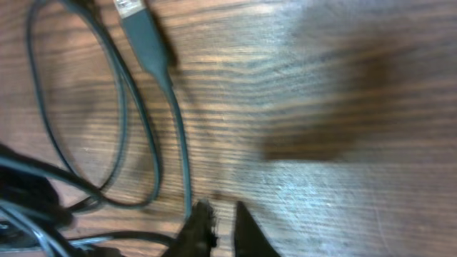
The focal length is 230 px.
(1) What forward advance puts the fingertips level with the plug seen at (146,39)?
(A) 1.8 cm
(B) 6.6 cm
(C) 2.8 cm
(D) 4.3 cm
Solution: (D) 4.3 cm
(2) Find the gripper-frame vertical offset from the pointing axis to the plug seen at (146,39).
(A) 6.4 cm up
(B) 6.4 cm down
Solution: (A) 6.4 cm up
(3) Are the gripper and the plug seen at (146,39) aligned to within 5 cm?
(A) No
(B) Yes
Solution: (A) No
